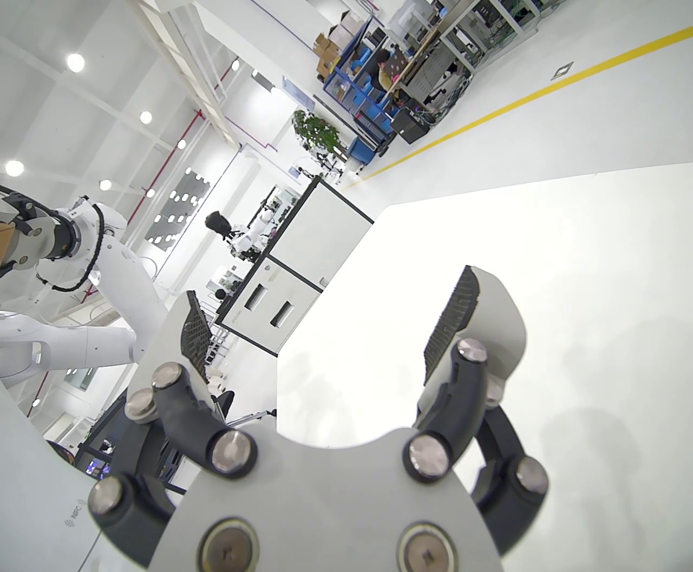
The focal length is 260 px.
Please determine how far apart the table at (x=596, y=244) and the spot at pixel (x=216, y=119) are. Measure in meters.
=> 6.018m
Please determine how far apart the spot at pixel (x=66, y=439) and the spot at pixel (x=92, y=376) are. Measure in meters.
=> 1.333m
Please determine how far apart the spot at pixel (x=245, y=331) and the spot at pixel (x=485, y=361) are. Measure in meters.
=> 1.116m
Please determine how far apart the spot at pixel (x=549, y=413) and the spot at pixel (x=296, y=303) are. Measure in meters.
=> 0.968m
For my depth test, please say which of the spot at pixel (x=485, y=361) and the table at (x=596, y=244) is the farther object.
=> the table at (x=596, y=244)
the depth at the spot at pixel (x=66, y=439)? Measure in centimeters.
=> 443.8cm
